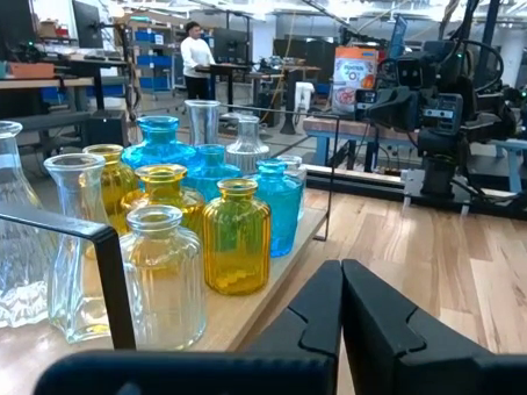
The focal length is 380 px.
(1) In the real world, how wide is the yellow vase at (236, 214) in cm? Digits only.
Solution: 5.7
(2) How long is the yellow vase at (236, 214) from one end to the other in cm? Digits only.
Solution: 10.2
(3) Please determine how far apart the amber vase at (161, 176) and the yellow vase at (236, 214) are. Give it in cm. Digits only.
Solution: 7.4
